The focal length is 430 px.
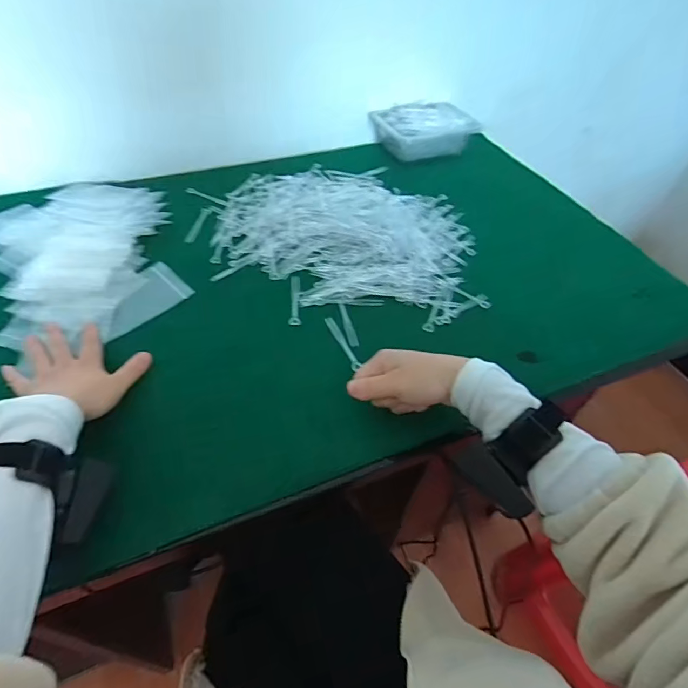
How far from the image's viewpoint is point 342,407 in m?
0.519

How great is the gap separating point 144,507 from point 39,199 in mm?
507

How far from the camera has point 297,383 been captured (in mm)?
531

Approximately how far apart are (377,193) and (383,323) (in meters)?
0.261

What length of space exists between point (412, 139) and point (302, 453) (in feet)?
1.815

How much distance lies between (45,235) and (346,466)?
1.627 ft

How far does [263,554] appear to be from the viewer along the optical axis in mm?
632

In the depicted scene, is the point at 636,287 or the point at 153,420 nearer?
the point at 153,420

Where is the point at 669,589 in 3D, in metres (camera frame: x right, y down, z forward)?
(0.216, 0.163, 0.286)

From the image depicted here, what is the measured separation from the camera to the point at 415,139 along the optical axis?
737 mm

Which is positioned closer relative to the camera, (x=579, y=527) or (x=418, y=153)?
(x=579, y=527)

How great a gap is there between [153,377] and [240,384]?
9.7cm

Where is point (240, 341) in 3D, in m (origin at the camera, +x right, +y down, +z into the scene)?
(-0.128, -0.004, 0.532)

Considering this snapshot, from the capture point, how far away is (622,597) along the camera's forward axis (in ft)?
0.978

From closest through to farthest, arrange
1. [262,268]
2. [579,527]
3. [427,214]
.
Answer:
[579,527] < [262,268] < [427,214]

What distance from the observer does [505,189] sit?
0.785 m

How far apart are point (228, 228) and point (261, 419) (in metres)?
0.290

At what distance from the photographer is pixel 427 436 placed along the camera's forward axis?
0.479 metres

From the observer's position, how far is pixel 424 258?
0.593m

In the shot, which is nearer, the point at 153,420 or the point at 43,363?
the point at 43,363

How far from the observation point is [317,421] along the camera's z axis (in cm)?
52.2

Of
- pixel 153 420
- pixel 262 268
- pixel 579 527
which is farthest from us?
pixel 262 268

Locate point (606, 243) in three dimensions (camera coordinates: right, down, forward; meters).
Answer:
(0.398, -0.153, 0.657)
